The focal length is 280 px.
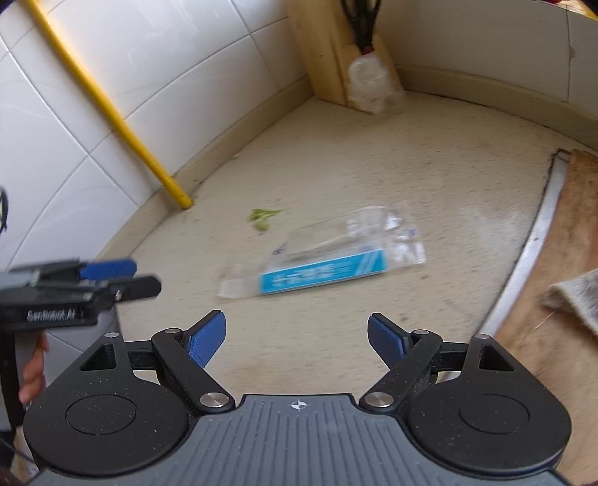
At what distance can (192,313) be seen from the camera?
27.7 centimetres

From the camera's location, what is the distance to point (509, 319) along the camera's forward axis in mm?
135

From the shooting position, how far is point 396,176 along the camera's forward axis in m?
0.275

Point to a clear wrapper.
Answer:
(329, 258)

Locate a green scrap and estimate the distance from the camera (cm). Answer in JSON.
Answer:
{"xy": [264, 219], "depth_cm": 31.6}

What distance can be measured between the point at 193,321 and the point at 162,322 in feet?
0.175

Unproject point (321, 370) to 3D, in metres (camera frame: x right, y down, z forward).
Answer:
(0.017, 0.087, 0.193)

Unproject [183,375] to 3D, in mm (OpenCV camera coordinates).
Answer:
(-30, 32, 64)

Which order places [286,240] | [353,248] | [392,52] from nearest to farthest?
[353,248] < [286,240] < [392,52]

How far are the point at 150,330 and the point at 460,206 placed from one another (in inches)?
14.01

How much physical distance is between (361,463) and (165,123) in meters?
0.461

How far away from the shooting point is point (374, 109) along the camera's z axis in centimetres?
33.4

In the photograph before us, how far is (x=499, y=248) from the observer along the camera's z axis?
184 mm

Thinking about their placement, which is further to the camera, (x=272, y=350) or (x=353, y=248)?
(x=353, y=248)

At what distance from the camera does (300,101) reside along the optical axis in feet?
1.551

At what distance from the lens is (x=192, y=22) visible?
29.9 cm

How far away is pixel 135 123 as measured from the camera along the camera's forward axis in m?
0.336

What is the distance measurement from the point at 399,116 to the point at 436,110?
0.055 meters

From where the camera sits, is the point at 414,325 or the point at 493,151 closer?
the point at 414,325
